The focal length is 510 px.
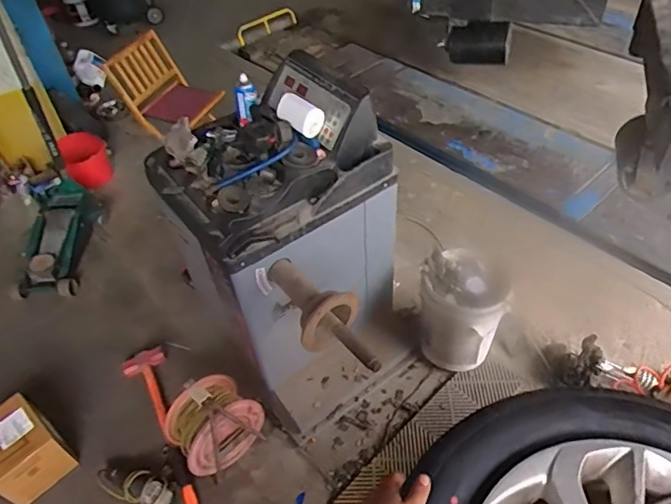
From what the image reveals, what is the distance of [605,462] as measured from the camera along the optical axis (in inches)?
28.75

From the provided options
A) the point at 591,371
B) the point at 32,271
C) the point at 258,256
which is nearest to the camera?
the point at 258,256

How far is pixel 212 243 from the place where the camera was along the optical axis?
1271 mm

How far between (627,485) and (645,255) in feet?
5.632

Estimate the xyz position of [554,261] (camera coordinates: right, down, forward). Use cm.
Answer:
(94.4, 4.2, 219.9)

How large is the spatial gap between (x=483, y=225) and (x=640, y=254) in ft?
2.151

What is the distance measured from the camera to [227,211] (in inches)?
50.68

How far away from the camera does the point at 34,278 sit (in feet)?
7.202

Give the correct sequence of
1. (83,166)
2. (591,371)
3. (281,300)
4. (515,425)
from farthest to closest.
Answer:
(83,166)
(591,371)
(281,300)
(515,425)

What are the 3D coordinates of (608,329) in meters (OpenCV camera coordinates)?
(1.022, 0.292, 1.905)

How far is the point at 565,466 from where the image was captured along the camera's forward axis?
2.394ft

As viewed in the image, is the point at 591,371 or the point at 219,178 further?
the point at 591,371

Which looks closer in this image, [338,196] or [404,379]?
[338,196]

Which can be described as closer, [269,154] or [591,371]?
[269,154]

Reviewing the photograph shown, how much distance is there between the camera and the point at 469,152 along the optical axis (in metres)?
2.679

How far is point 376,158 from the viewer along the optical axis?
1.412 meters

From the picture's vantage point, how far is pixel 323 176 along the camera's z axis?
4.585 feet

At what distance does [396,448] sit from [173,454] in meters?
0.726

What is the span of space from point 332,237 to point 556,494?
88.6 cm

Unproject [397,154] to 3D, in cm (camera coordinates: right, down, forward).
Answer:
(30.0, -47.0, 248.6)

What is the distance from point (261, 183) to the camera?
4.336 ft

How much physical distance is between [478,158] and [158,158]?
173.3 centimetres

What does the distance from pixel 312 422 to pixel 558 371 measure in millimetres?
851
